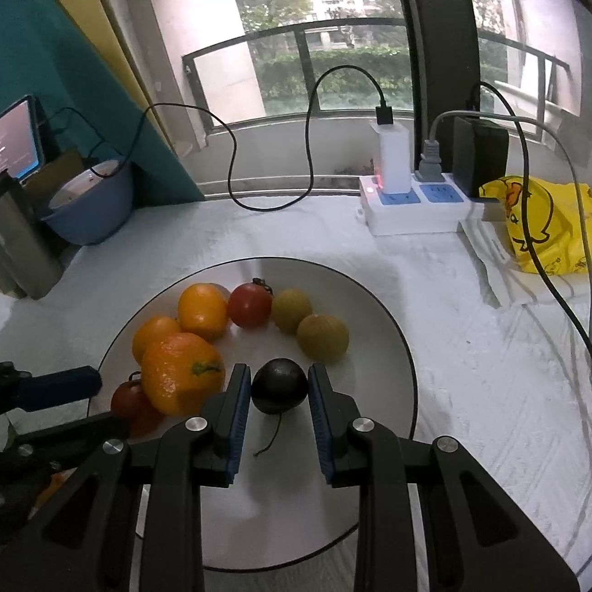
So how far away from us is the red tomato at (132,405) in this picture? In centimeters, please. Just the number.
12.3
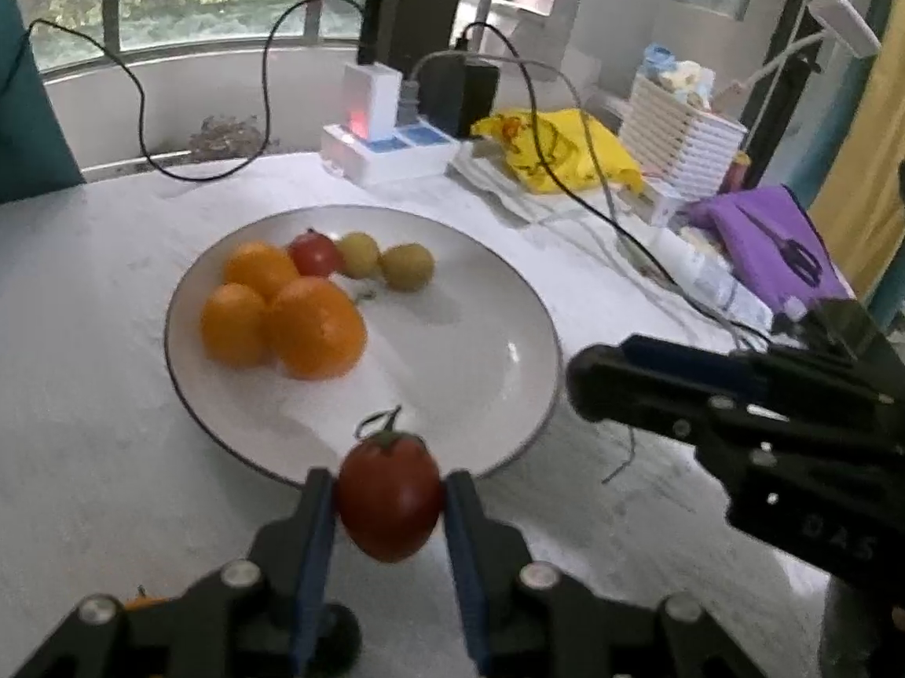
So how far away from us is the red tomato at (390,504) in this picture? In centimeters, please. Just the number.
11.1
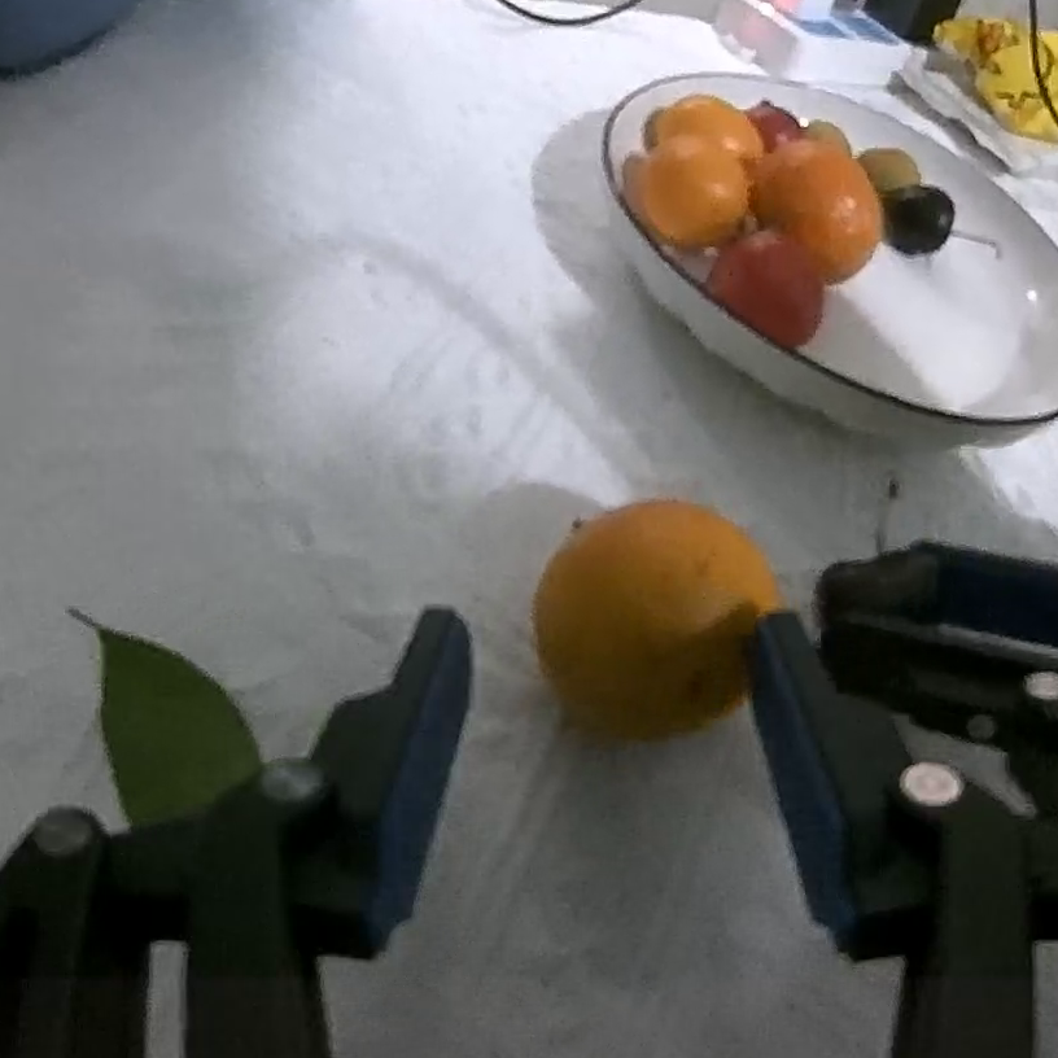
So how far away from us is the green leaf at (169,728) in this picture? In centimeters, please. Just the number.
11.6
